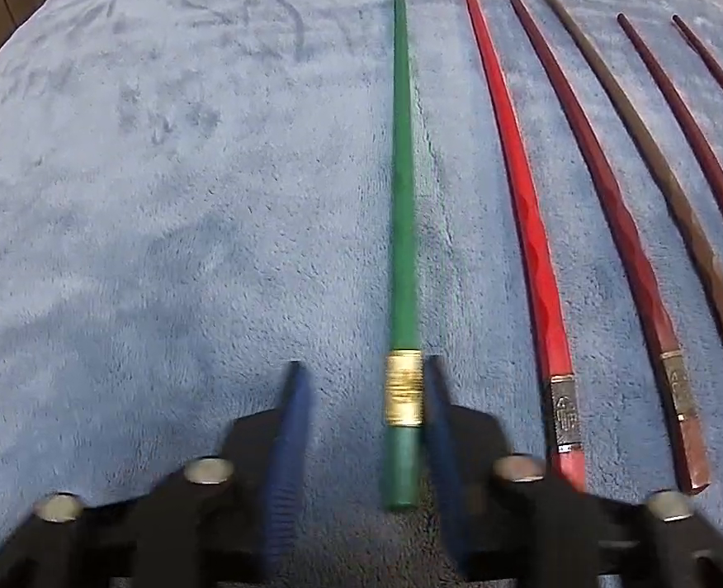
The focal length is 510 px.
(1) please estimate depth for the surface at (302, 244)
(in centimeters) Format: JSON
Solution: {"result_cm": 14.7}
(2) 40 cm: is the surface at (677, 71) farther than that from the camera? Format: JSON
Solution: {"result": false}
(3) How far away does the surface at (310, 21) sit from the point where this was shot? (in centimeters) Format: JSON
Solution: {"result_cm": 20.7}
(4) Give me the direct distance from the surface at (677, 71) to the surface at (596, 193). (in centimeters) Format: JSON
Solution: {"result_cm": 10.5}
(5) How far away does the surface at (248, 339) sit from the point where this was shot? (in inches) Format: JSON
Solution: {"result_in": 5.2}
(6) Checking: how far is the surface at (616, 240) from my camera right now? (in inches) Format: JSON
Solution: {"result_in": 5.7}
